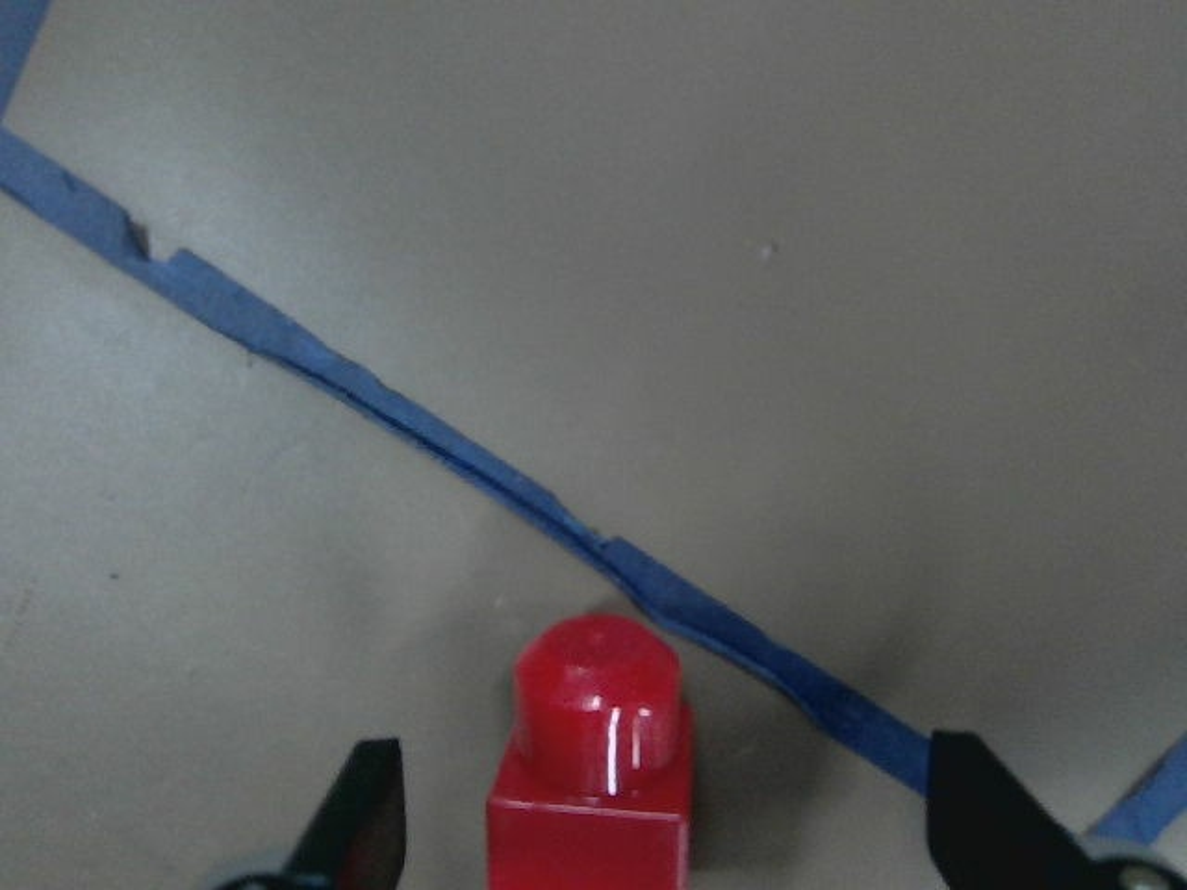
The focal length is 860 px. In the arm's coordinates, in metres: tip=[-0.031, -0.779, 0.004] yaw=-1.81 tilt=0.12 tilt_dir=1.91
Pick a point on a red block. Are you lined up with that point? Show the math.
Red block: at (590, 796)
Spot straight below the gripper: (660, 755)
Offset right in the picture ≈ -0.011 m
Offset up in the picture ≈ 0.010 m, after correcting for the viewing angle (in raw pixels, the point is below the landing spot)
Picture right, in the arm's axes = (cos(yaw), sin(yaw)) = (cos(-1.81), sin(-1.81)) = (-0.237, -0.972)
Picture up, in the arm's axes = (-sin(yaw), cos(yaw)) = (0.972, -0.237)
Move = offset right × picture right + offset up × picture up = -0.011 × (-0.237, -0.972) + 0.010 × (0.972, -0.237) = (0.012, 0.008) m
Goal = tip + move = (-0.031, -0.779) + (0.012, 0.008) = (-0.019, -0.771) m
Length of the move = √(0.012² + 0.008²) = 0.014 m
Lined up (within 0.02 m)? 0.014 < 0.02, so yes
